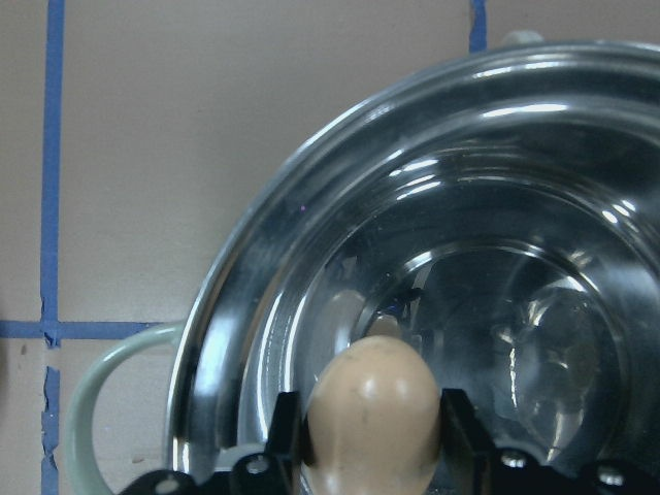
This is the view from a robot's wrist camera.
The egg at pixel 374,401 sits 2.1 cm from the gripper's fingertips.
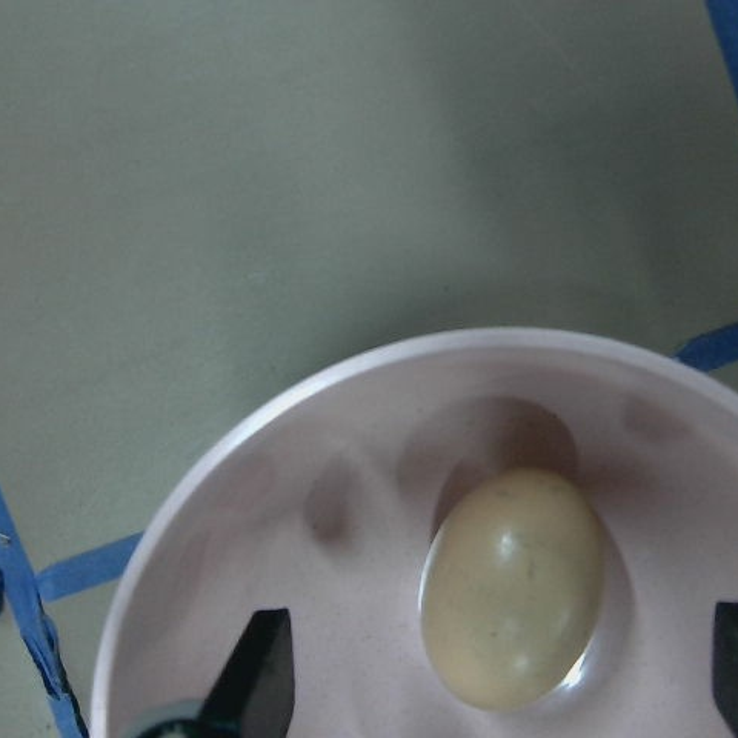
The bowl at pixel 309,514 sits 5.5 cm from the gripper's fingertips.
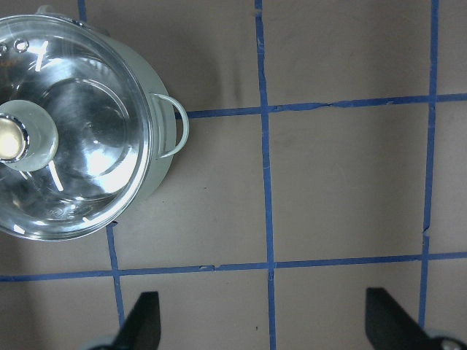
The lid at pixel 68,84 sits 37.9 cm from the gripper's fingertips.
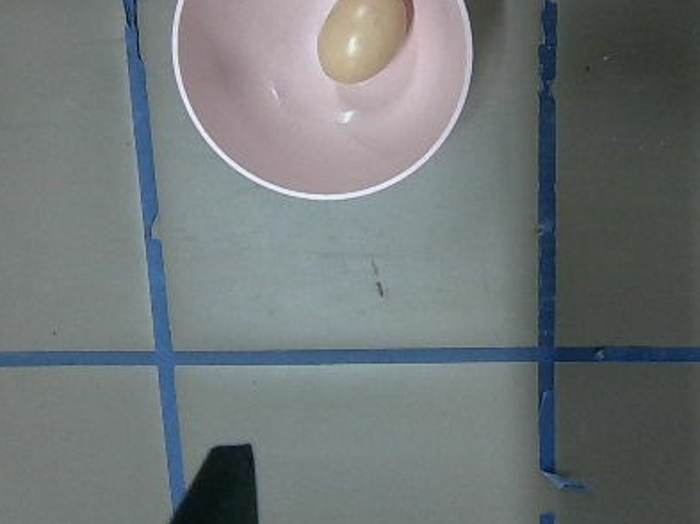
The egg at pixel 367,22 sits 30.8 cm from the gripper's fingertips.
